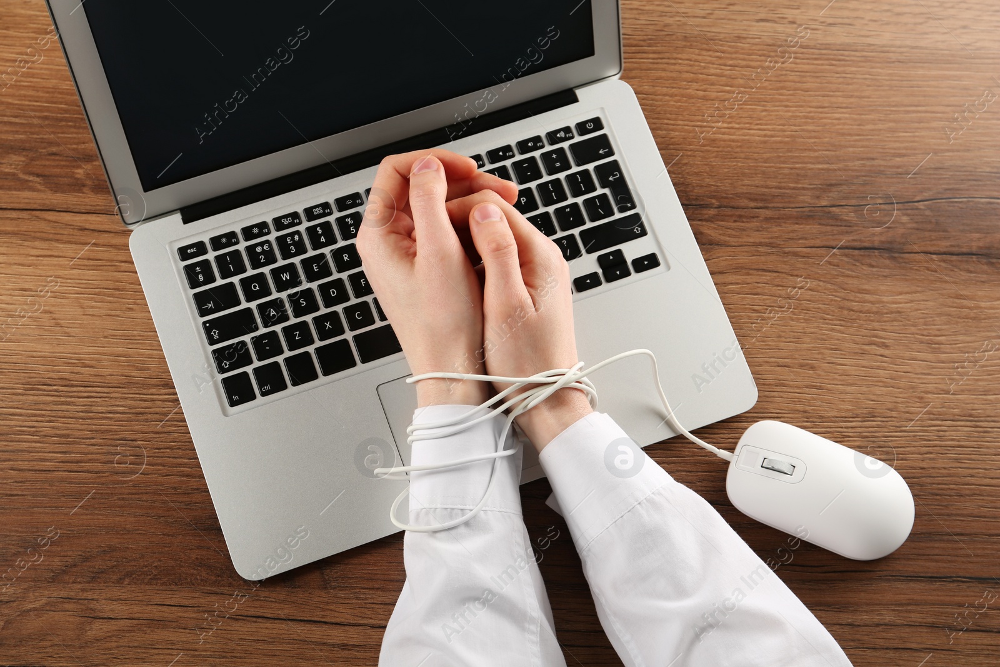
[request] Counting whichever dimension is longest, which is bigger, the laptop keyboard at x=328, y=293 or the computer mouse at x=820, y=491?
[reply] the laptop keyboard
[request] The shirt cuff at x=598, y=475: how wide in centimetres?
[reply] about 6.7 cm
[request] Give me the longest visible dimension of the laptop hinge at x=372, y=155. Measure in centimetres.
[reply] about 25.7 cm
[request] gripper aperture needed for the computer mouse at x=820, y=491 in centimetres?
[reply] about 5.6 cm
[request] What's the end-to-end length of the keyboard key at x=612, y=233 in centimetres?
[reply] about 4.0 cm
